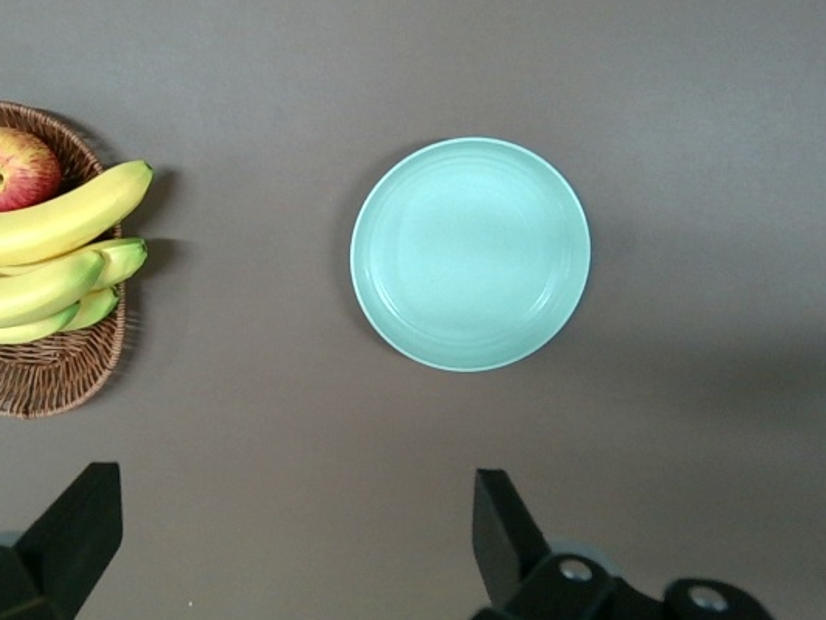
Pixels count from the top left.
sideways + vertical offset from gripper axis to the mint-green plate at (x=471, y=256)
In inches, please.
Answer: Go 5.0in to the right and 1.8in up.
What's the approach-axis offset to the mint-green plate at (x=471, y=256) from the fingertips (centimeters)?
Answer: Approx. 36.3cm.
